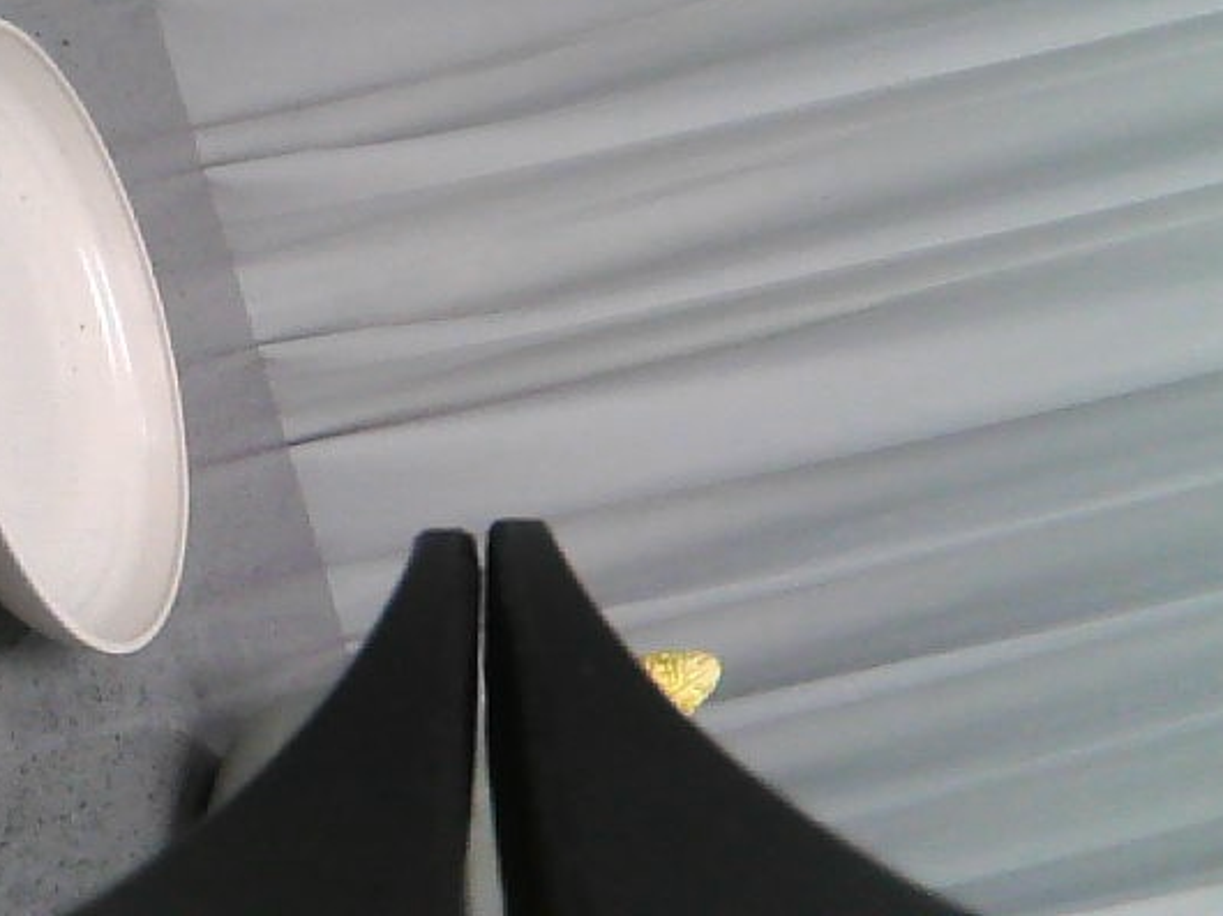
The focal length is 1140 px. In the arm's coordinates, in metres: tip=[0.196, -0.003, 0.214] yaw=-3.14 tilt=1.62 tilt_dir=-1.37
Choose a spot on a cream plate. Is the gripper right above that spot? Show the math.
Cream plate: pixel (12, 298)
Where the gripper would land: left of the picture
Error right in the picture ~ -0.024 m, after correcting for the viewing angle (in raw pixels, the point is right of the landing spot)
Error up in the picture ~ 0.251 m
Picture right, in the arm's axes = (cos(yaw), sin(yaw)) = (cos(-3.14), sin(-3.14)) = (-1.000, -0.002)
Picture up, in the arm's axes = (-sin(yaw), cos(yaw)) = (0.002, -1.000)
Move = error right * picture right + error up * picture up = -0.024 * (-1.000, -0.002) + 0.251 * (0.002, -1.000) = (0.025, -0.251) m
Goal = tip + move = (0.196, -0.003) + (0.025, -0.251) = (0.221, -0.254) m
Length of the move = sqrt(0.025**2 + (-0.251)**2) = 0.252 m
Lined up (within 0.02 m)? 0.252 >= 0.02, so no
